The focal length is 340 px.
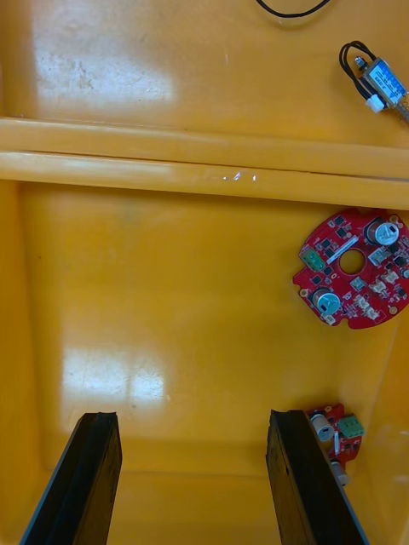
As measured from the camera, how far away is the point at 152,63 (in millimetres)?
217

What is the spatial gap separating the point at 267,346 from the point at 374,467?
0.160 metres

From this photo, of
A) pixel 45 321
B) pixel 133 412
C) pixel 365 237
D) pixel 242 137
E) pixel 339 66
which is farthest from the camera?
pixel 133 412

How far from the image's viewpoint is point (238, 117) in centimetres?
22.7

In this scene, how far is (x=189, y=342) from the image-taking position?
0.908 ft

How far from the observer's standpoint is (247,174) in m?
0.176

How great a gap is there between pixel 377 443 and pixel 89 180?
325 mm

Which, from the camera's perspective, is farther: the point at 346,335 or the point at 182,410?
the point at 182,410

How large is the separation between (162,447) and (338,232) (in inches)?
9.64

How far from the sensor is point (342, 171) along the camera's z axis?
176mm

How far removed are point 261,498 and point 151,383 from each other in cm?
15.3

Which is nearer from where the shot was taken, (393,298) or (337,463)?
(393,298)

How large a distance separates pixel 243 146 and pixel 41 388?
0.261 m

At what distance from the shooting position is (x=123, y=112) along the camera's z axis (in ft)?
0.738

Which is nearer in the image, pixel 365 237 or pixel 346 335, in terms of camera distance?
pixel 365 237

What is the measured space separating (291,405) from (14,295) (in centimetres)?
25.0

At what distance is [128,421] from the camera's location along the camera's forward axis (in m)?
0.300

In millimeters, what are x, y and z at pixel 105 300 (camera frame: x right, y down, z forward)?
(-72, 28, 265)

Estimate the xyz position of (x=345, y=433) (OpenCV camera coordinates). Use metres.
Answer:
(0.132, 0.150, 0.293)

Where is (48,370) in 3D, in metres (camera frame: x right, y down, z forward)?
(-0.126, 0.091, 0.284)

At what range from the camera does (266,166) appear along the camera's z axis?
0.573ft

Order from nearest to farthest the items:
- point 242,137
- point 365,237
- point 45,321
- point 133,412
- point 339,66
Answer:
point 242,137 → point 339,66 → point 365,237 → point 45,321 → point 133,412

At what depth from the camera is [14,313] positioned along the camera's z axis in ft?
0.827
